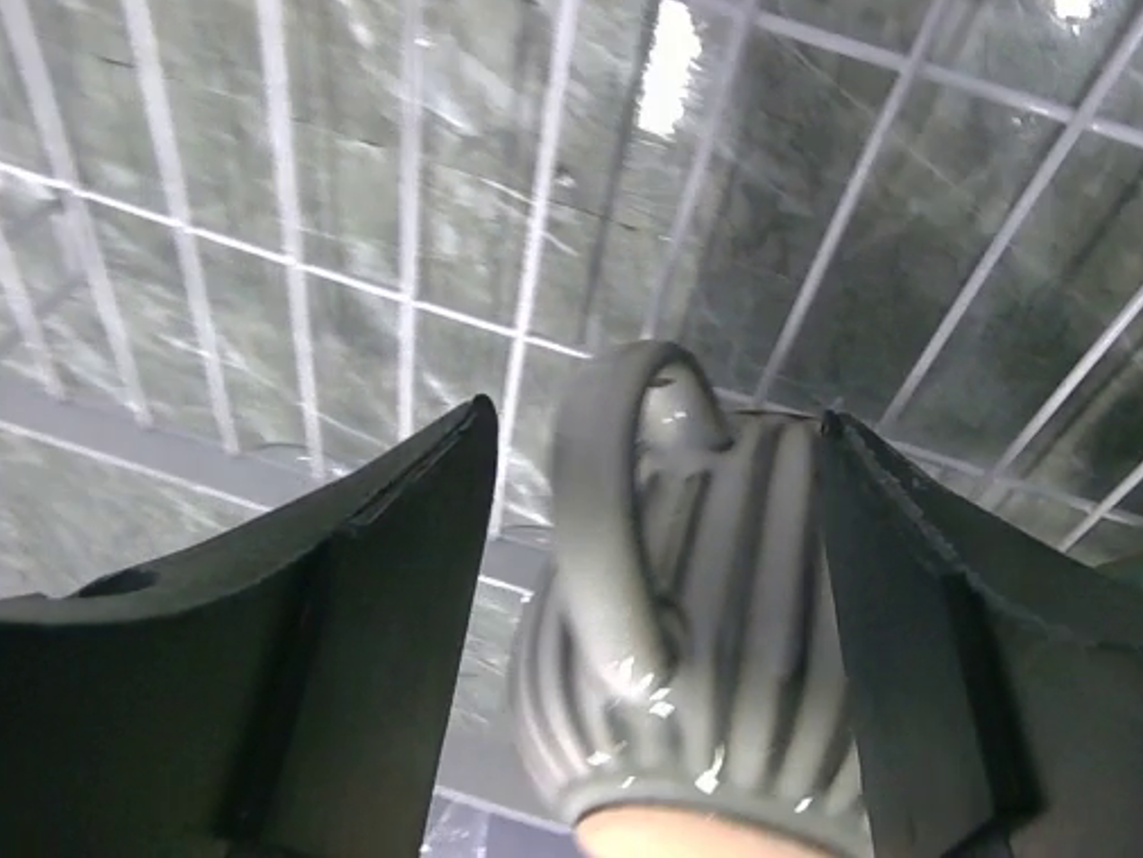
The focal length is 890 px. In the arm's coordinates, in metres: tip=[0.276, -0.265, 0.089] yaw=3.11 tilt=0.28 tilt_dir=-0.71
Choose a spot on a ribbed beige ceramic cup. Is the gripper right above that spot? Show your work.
Ribbed beige ceramic cup: pixel (684, 641)
Where the gripper would land: (656, 425)
Offset right in the image ≈ 0.012 m
Offset up in the image ≈ -0.021 m
Image right, in the arm's axes = (cos(yaw), sin(yaw)) = (cos(3.11), sin(3.11)) = (-1.000, 0.032)
Image up, in the arm's axes = (-sin(yaw), cos(yaw)) = (-0.032, -1.000)
Move = offset right × image right + offset up × image up = 0.012 × (-1.000, 0.032) + (-0.021) × (-0.032, -1.000) = (-0.011, 0.021) m
New position = tip + move = (0.276, -0.265) + (-0.011, 0.021) = (0.265, -0.244) m
Length of the move = √((-0.011)² + 0.021²) = 0.024 m
Lined up (within 0.02 m)? 0.024 ≥ 0.02, so no
